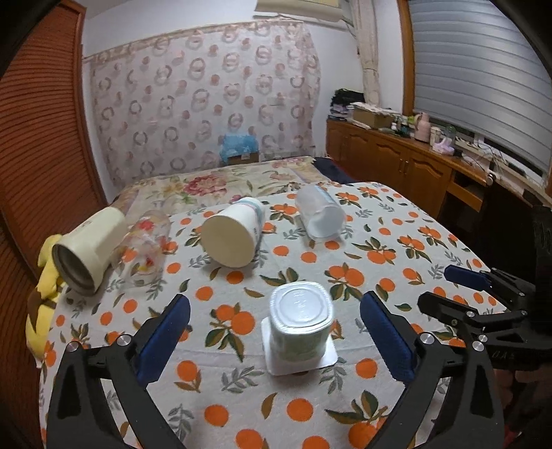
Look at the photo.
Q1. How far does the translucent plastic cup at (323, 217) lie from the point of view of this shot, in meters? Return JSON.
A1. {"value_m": 0.28}

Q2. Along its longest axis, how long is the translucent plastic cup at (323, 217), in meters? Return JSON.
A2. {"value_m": 0.08}

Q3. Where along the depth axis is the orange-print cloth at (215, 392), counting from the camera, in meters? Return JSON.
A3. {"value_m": 0.14}

